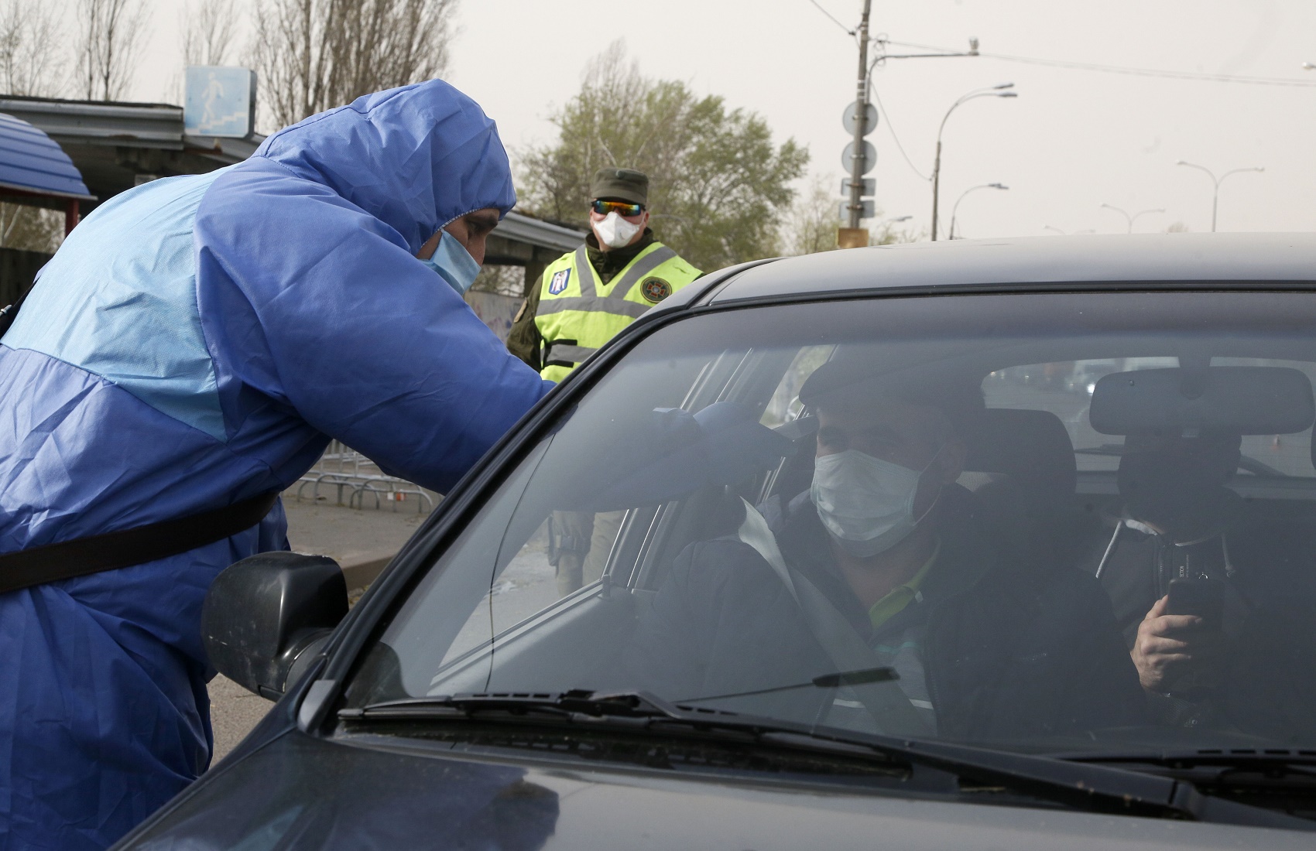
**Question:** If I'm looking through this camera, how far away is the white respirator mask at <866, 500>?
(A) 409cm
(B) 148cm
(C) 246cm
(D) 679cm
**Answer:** (C) 246cm

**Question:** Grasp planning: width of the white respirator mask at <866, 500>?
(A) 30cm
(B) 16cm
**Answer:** (B) 16cm

